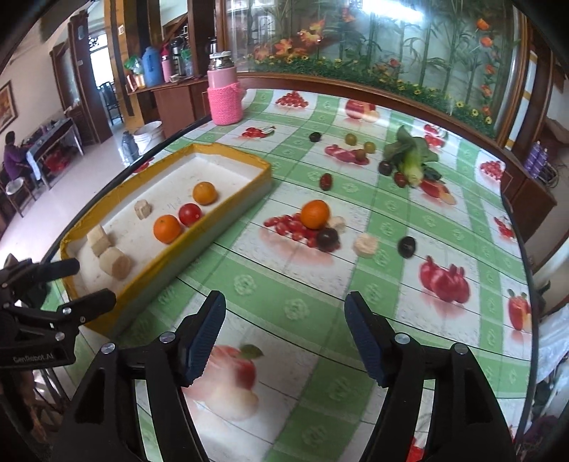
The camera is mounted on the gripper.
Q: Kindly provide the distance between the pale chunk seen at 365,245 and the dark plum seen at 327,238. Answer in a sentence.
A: It comes to 0.045 m.
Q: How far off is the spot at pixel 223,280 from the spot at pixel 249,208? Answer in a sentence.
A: The distance is about 0.107 m.
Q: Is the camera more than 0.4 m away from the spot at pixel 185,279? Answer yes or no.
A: no
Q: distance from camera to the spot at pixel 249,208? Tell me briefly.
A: About 0.283 m from the camera.
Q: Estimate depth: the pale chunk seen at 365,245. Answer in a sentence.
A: The pale chunk seen at 365,245 sits about 0.230 m away.
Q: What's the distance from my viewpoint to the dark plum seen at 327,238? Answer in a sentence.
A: Its depth is about 0.229 m.
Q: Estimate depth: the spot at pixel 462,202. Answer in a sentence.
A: It's about 0.312 m away.
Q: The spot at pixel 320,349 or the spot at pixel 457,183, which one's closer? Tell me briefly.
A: Looks like the spot at pixel 320,349.
